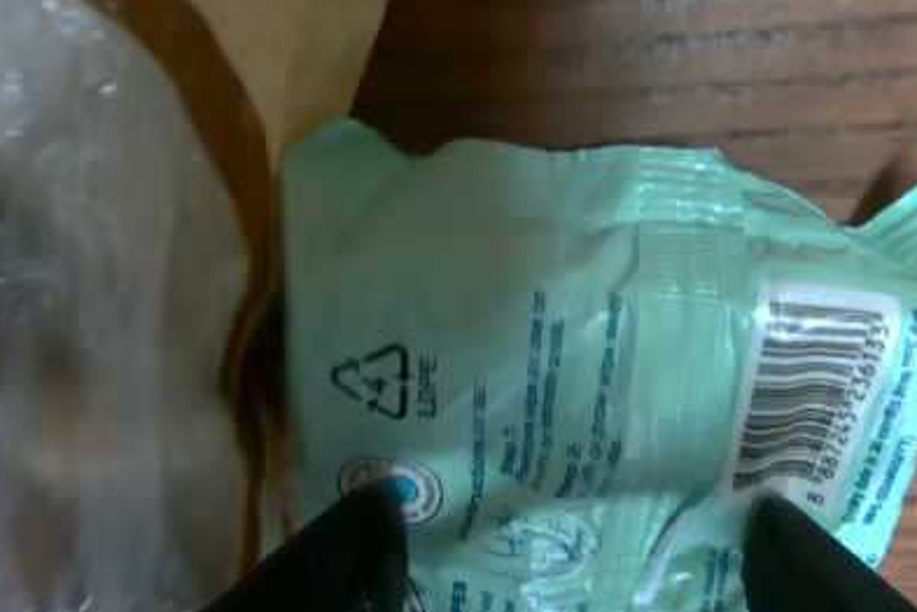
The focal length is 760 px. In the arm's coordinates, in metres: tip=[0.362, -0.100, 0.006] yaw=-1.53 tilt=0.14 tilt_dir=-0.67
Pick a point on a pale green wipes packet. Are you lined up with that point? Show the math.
Pale green wipes packet: at (607, 346)
Where the gripper would land: (559, 534)
Error right in the picture ≈ 0.004 m
Error up in the picture ≈ 0.029 m
Picture right, in the arm's axes = (cos(yaw), sin(yaw)) = (cos(-1.53), sin(-1.53)) = (0.041, -0.999)
Picture up, in the arm's axes = (-sin(yaw), cos(yaw)) = (0.999, 0.041)
Move = error right × picture right + error up × picture up = 0.004 × (0.041, -0.999) + 0.029 × (0.999, 0.041) = (0.029, -0.003) m
Target = tip + move = (0.362, -0.100) + (0.029, -0.003) = (0.391, -0.103) m
Length of the move = √(0.029² + (-0.003)²) = 0.029 m
Lined up (within 0.02 m)? 0.029 ≥ 0.02, so no
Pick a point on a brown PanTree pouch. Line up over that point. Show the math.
Brown PanTree pouch: at (101, 3)
Where the gripper would land: (559, 534)
Error right in the picture ≈ -0.040 m
Error up in the picture ≈ 0.063 m
Picture right, in the arm's axes = (cos(yaw), sin(yaw)) = (cos(-1.53), sin(-1.53)) = (0.041, -0.999)
Picture up, in the arm's axes = (-sin(yaw), cos(yaw)) = (0.999, 0.041)
Move = error right × picture right + error up × picture up = -0.040 × (0.041, -0.999) + 0.063 × (0.999, 0.041) = (0.061, 0.043) m
Target = tip + move = (0.362, -0.100) + (0.061, 0.043) = (0.423, -0.057) m
Length of the move = √(0.061² + 0.043²) = 0.075 m
Already lined up (within 0.02 m)? 0.075 ≥ 0.02, so no
